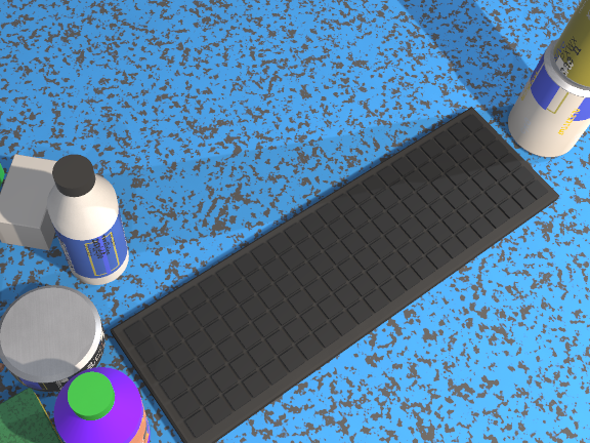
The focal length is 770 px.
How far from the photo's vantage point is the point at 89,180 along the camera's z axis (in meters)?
0.575

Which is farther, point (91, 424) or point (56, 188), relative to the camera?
point (56, 188)

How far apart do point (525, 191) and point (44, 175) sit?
0.459 m

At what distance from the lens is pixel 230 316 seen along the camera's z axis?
2.221 ft

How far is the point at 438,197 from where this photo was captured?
2.486ft

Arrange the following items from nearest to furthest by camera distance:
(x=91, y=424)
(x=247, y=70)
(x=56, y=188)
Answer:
(x=91, y=424) → (x=56, y=188) → (x=247, y=70)

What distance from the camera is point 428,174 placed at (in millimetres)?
766

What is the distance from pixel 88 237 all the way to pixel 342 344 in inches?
9.26

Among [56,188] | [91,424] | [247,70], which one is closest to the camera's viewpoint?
[91,424]

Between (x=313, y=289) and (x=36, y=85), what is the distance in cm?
36.0

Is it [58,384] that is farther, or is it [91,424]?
[58,384]

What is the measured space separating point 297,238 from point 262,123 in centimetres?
14.4

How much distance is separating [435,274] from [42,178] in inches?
14.50

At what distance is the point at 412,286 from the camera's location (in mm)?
708

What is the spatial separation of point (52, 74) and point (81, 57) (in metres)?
0.035

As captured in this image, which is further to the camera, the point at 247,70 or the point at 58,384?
the point at 247,70

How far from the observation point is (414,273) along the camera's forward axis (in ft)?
2.353

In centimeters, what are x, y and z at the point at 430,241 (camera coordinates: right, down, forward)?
(12.8, 1.9, 73.1)

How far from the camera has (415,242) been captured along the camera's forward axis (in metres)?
0.729

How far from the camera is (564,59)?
70.6 cm

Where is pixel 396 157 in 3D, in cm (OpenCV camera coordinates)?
(10.2, -6.4, 77.6)

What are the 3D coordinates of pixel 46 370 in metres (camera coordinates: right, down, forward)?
(-0.200, 0.120, 0.621)

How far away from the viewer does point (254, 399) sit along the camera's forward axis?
0.648m
